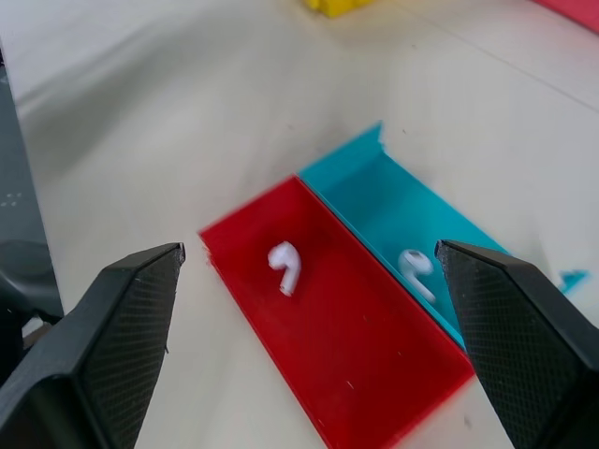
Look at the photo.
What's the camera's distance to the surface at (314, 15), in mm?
Roughly 408 millimetres
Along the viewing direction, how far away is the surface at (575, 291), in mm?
Roughly 208 millimetres
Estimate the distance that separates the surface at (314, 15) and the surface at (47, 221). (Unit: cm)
Roughly 33.9 centimetres
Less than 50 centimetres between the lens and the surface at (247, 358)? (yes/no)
Yes
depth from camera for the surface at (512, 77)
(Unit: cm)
Roughly 32.0 centimetres
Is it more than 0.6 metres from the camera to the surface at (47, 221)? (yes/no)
No
